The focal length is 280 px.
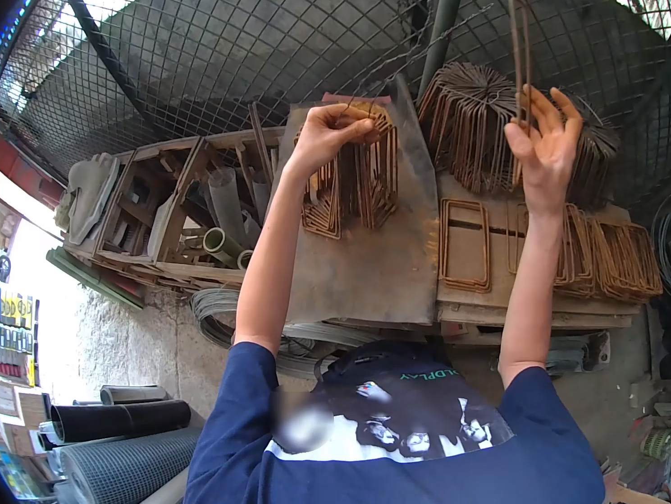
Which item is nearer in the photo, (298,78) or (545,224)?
(545,224)

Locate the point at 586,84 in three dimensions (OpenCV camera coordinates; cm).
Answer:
(79.4, -56.2, 48.5)

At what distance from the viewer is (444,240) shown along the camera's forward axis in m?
0.53

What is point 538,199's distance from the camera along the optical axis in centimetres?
21.9

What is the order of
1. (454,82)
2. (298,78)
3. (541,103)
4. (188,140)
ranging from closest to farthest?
1. (541,103)
2. (454,82)
3. (298,78)
4. (188,140)

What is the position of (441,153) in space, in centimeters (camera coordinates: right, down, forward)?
(24.1, -23.0, 57.8)

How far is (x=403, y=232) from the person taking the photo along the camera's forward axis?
1.766 ft

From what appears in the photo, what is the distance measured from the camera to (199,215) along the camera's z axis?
111.6 centimetres

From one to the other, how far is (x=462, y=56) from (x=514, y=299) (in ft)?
2.51

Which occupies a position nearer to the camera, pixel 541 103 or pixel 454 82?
pixel 541 103

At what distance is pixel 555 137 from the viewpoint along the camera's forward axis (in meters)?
0.20

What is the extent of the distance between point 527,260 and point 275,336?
33.9 centimetres

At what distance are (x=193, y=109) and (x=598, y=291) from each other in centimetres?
162.0

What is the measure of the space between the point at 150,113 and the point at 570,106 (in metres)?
1.58

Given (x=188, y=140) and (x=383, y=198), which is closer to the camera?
(x=383, y=198)

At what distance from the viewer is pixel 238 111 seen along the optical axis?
107.9cm

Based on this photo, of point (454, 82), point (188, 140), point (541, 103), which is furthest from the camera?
point (188, 140)

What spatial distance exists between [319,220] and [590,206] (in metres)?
0.74

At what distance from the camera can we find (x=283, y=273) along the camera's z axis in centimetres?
36.9

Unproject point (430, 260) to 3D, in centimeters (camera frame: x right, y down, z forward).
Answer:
(18.1, 1.5, 50.9)

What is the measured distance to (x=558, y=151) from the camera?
7.83 inches

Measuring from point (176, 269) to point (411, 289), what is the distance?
0.79m

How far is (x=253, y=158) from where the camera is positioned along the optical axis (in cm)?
111.8
